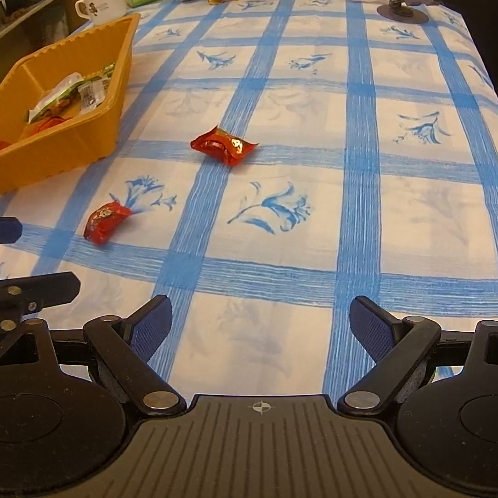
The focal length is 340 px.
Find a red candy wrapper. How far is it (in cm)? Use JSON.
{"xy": [217, 144], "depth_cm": 27.3}
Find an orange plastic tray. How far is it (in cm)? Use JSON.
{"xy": [74, 144], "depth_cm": 27.4}
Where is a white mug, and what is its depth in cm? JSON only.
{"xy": [102, 5], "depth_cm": 53.4}
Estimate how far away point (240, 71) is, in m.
0.371
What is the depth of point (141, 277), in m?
0.226
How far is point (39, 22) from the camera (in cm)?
105.1
